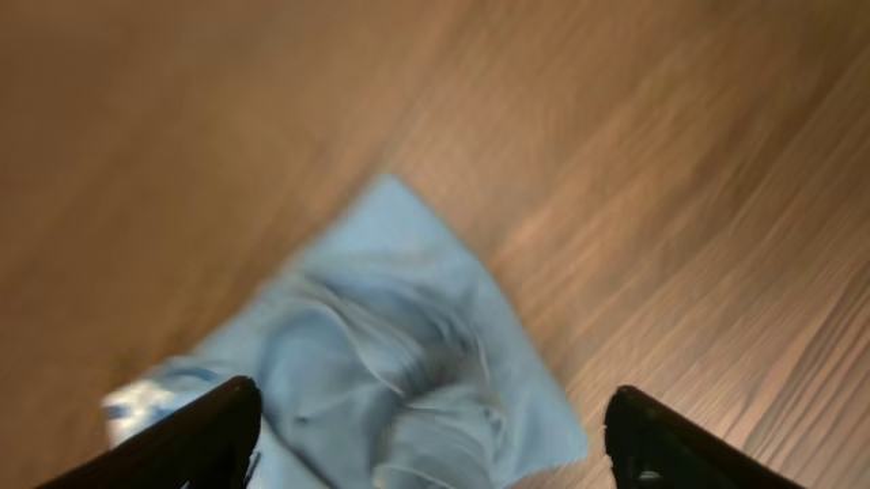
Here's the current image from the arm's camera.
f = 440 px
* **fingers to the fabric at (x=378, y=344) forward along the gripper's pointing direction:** 13.2 centimetres
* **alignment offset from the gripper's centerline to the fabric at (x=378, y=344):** 3.3 centimetres to the left / 9.0 centimetres down
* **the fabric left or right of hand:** Left
